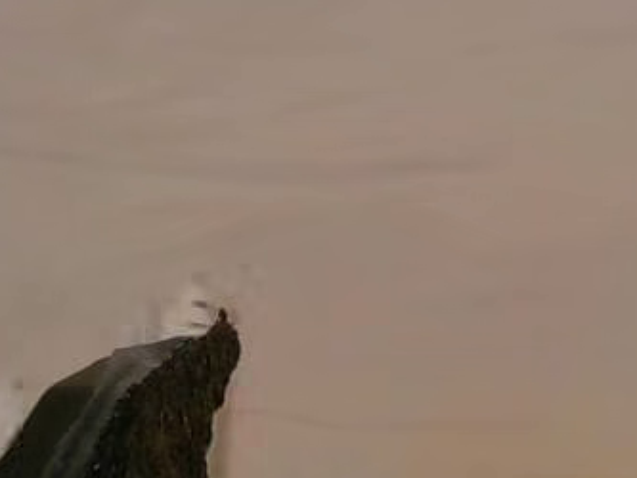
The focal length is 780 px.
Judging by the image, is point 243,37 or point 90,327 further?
point 243,37

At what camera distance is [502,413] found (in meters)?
0.213

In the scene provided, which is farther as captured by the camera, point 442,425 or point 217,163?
point 217,163

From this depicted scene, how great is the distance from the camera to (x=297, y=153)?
0.326m

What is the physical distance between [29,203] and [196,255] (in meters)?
0.091

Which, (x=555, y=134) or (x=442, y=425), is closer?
(x=442, y=425)

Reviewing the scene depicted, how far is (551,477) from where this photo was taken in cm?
19.7

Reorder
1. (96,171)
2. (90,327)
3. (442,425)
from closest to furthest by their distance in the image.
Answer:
(442,425), (90,327), (96,171)

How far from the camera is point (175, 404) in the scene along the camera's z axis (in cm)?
9.0

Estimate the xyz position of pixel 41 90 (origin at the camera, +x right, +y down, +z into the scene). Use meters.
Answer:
(-0.138, -0.074, 0.407)

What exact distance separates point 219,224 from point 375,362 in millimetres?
96

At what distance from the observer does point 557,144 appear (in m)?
0.298

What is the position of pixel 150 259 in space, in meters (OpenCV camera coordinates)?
(-0.062, 0.008, 0.295)

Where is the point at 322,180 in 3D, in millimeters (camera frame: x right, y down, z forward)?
(2, -23, 310)

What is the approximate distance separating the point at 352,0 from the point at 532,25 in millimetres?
101

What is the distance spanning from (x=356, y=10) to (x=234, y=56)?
0.224ft

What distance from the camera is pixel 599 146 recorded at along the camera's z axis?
0.957ft

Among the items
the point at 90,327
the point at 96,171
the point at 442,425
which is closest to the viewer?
the point at 442,425

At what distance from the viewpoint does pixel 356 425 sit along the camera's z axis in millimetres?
223

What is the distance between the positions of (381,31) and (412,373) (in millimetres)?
212

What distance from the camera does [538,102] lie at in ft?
1.050

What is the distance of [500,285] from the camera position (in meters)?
0.249

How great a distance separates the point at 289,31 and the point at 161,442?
0.346 m
